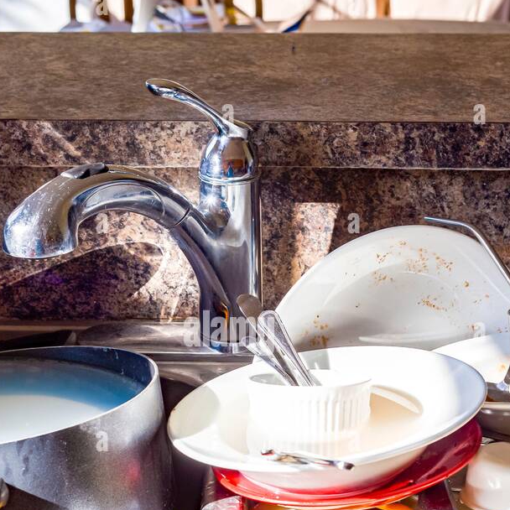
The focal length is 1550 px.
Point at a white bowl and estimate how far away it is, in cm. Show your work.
Pixel: (377, 440)
Opposite edges: (173, 443), (484, 397)
Apparent size = √((484 − 173)² + (443 − 397)²) = 314 px
True size ≈ 23.8 cm
Distance from the camera = focal length × true size ÷ apparent size = 1550 × 23.8 ÷ 314 = 117.5 cm
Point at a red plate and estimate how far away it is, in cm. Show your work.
Pixel: (388, 493)
Opposite edges: (227, 488), (473, 455)
Apparent size = √((473 − 227)² + (488 − 455)²) = 248 px
True size ≈ 18.1 cm
Distance from the camera = focal length × true size ÷ apparent size = 1550 × 18.1 ÷ 248 = 113.1 cm
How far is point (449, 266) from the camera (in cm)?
132.7
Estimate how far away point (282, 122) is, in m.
1.328
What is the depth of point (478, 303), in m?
1.338
